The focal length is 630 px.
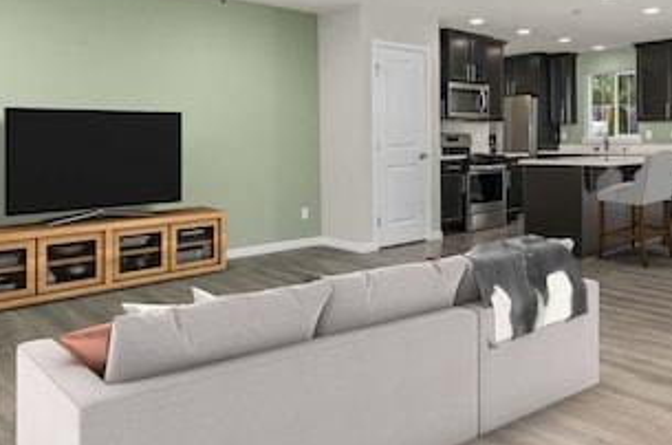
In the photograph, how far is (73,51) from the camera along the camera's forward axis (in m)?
5.29

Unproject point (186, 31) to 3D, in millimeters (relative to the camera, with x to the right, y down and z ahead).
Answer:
(-1367, -1791, 5857)

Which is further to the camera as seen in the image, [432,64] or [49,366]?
[432,64]

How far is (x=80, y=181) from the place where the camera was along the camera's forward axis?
5162 mm

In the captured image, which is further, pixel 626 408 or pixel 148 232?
pixel 148 232

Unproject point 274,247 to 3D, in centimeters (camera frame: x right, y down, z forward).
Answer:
(-60, 24, 668)

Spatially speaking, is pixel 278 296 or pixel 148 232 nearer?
pixel 278 296

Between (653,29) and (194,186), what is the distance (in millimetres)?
5808

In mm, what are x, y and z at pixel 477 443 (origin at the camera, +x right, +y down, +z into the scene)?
(557, 843, 2468)

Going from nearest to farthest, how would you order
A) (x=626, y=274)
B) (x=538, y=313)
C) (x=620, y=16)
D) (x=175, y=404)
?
1. (x=175, y=404)
2. (x=538, y=313)
3. (x=626, y=274)
4. (x=620, y=16)

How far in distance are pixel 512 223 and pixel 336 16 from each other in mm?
3602

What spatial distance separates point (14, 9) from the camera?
16.3 feet

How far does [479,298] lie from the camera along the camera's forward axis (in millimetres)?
2514

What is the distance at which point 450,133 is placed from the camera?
764cm

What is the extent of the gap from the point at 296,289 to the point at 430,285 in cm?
55

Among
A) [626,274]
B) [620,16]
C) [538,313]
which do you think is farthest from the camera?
[620,16]

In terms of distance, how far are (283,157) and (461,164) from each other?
2.22 m

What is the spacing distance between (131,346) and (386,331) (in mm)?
811

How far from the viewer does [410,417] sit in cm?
227

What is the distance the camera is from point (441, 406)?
2.35 m

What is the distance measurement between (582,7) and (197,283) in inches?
182

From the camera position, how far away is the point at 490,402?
2506mm

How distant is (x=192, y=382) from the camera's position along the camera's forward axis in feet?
5.97
